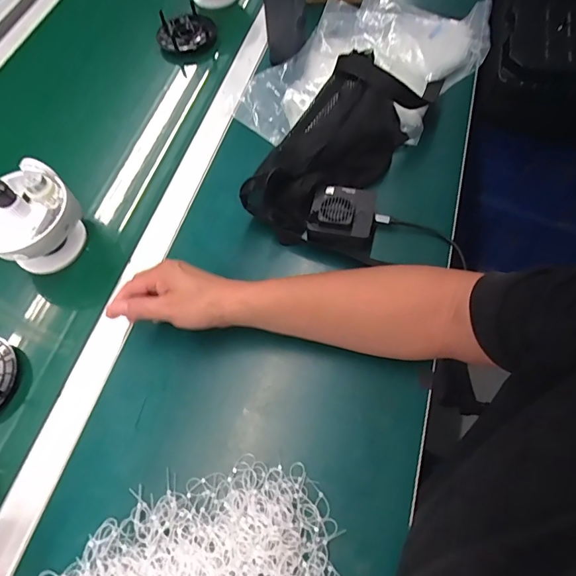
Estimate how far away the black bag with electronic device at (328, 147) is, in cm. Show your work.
Opposite edges: (393, 75), (274, 234)
Real size ≈ 25.4 cm
Apparent size = √((393 − 274)² + (234 − 75)²) = 199 px
Focal length ≈ 430 px
Depth = focal length × real size ÷ apparent size = 430 × 25.4 ÷ 199 = 54.9 cm
